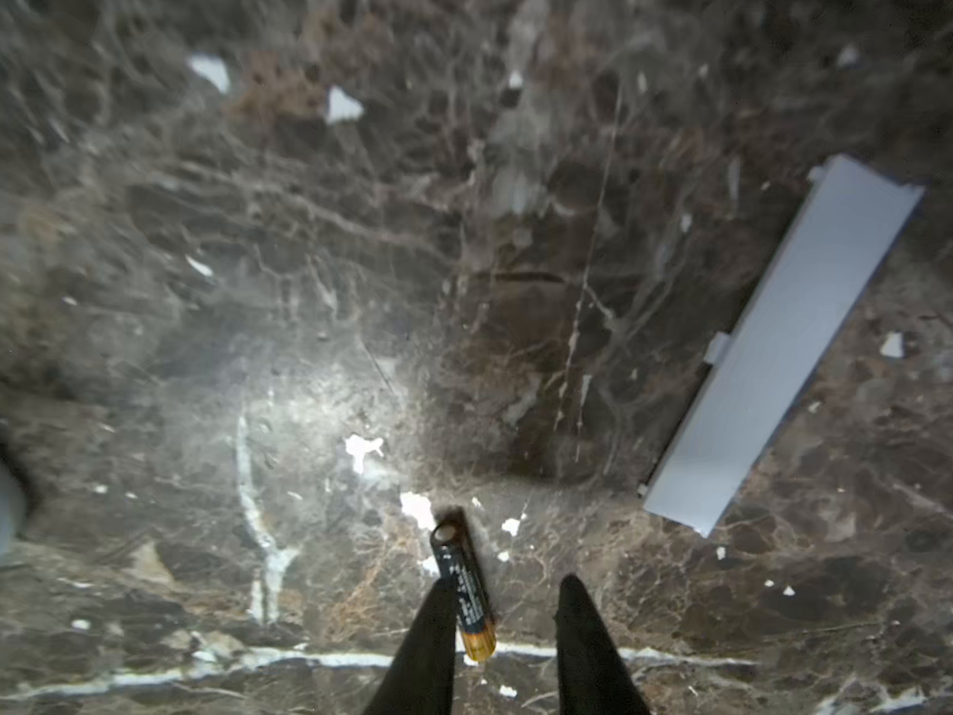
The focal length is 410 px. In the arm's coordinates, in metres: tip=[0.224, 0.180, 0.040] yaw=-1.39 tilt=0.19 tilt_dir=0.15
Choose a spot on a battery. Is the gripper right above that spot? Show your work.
Battery: pixel (450, 543)
Spot straight below the gripper: (505, 516)
Gap right in the picture ≈ -0.016 m
Gap up in the picture ≈ -0.004 m
Picture right, in the arm's axes = (cos(yaw), sin(yaw)) = (cos(-1.39), sin(-1.39)) = (0.180, -0.984)
Picture up, in the arm's axes = (-sin(yaw), cos(yaw)) = (0.984, 0.180)
Move = gap right × picture right + gap up × picture up = -0.016 × (0.180, -0.984) + (-0.004) × (0.984, 0.180) = (-0.007, 0.015) m
New position = tip + move = (0.224, 0.180) + (-0.007, 0.015) = (0.217, 0.195) m
Length of the move = √((-0.007)² + 0.015²) = 0.017 m
Lined up (within 0.02 m)? 0.017 < 0.02, so yes
